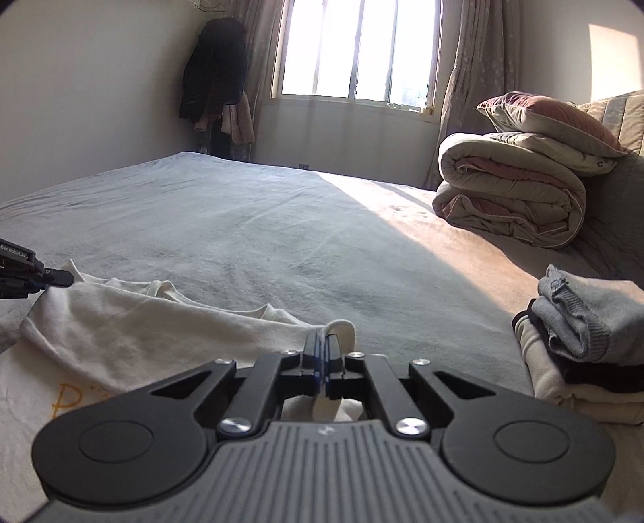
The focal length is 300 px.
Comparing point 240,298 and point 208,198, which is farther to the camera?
point 208,198

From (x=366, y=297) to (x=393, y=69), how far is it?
8.208 ft

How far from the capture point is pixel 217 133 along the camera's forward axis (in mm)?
2347

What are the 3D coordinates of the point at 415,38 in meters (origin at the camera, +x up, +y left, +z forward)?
(1.964, -0.794, 1.929)

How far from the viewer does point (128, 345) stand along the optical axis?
0.203m

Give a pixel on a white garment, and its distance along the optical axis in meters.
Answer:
[133, 322], 0.219 meters

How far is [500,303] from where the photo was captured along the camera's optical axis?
39.9cm

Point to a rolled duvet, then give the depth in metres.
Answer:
(511, 197), 0.742 metres

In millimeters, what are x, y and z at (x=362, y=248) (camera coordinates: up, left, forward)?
(34, -72, 549)

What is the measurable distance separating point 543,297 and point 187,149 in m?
2.796

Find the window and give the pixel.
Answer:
(358,48)

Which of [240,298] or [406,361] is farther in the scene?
[240,298]

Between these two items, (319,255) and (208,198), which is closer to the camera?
(319,255)

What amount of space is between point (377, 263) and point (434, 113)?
83.32 inches

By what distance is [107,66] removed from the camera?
1.250m

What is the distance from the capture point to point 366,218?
2.433ft

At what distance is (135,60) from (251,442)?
8.125ft

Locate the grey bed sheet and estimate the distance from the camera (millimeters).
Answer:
(250, 225), 591 millimeters

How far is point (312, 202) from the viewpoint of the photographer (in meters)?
0.830

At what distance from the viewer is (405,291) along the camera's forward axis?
1.362 feet

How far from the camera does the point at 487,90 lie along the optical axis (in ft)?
5.809
